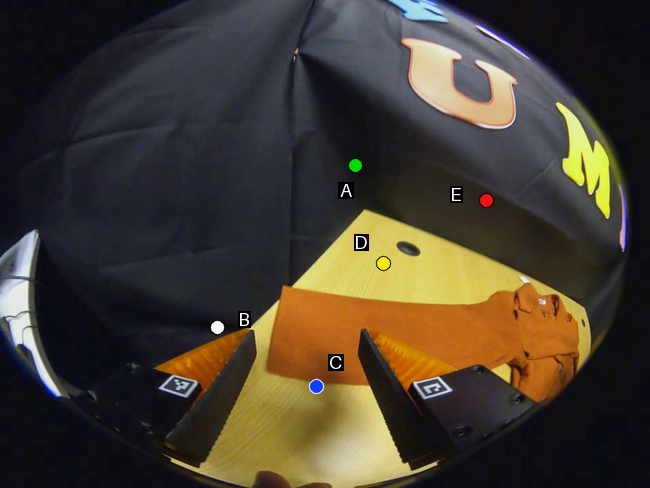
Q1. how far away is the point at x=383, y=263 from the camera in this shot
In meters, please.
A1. approximately 0.384 m

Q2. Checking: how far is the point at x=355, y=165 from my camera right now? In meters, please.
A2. approximately 0.533 m

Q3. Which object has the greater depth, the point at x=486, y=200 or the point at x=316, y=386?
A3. the point at x=486, y=200

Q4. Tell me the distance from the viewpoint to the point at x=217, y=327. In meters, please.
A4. approximately 0.614 m

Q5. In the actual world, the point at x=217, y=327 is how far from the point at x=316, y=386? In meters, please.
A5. approximately 0.596 m

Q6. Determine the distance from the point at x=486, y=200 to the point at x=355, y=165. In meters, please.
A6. approximately 0.355 m

